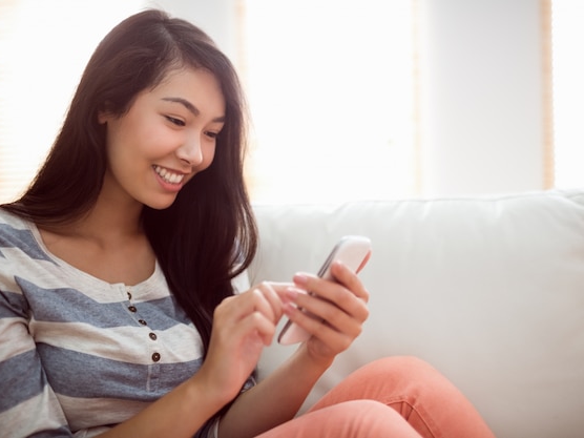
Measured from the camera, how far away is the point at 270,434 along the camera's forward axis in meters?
0.70

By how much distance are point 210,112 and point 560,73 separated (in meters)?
2.38

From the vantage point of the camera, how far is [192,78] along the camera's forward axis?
90 cm

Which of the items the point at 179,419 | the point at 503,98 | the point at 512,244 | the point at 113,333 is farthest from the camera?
the point at 503,98

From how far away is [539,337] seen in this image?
38.5 inches

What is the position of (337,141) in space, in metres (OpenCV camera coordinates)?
(0.25, -0.42, 2.80)

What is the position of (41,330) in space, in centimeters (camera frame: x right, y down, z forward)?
(-37, 16, 76)

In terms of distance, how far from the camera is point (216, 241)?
106 cm

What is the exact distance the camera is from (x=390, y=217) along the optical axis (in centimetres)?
112

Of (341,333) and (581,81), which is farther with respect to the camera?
(581,81)

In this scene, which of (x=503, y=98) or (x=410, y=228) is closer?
(x=410, y=228)

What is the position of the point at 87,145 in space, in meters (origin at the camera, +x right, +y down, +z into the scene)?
(-0.35, -0.13, 0.89)

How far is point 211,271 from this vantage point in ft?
3.38

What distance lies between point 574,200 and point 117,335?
939mm

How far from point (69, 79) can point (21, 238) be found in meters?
2.53

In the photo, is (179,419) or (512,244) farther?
(512,244)

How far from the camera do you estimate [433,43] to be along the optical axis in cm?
270

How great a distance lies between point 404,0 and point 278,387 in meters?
2.49

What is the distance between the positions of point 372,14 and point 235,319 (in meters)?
2.51

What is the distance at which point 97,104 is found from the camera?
2.91 feet

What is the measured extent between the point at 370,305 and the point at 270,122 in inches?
77.7

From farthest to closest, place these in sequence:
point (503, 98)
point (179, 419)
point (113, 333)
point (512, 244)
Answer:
point (503, 98)
point (512, 244)
point (113, 333)
point (179, 419)

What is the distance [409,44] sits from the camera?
9.08 feet
